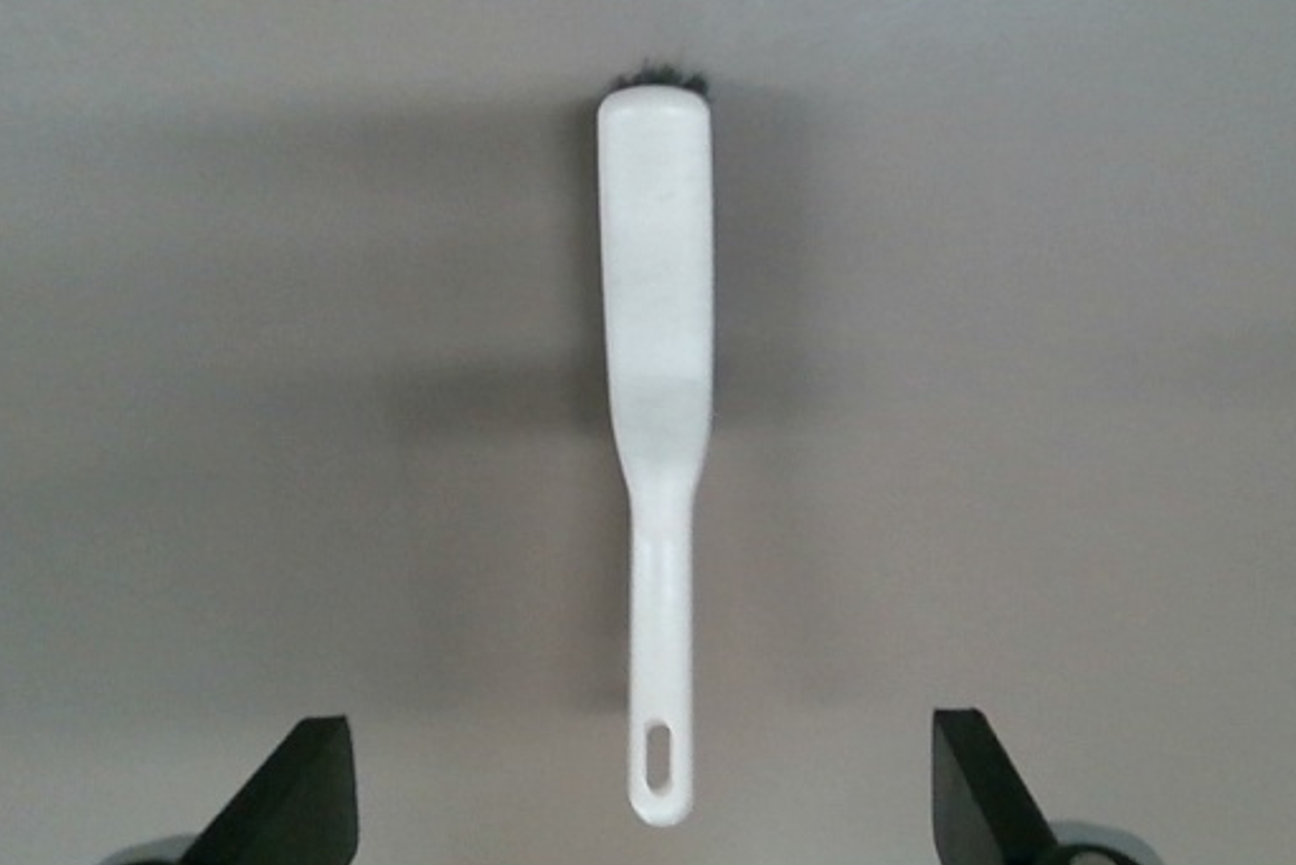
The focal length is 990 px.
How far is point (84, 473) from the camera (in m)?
0.425
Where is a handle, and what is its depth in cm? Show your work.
Pixel: (660, 559)
Opposite edges: (660, 536), (660, 825)
Size in the image = 825 - 536 = 289 px
True size ≈ 11.4 cm
Distance = focal length * true size / size in the image = 990 * 11.4 / 289 = 39.1 cm
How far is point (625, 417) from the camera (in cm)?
36.3
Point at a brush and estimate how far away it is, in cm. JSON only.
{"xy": [655, 140], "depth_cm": 32.5}
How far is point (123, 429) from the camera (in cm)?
41.8
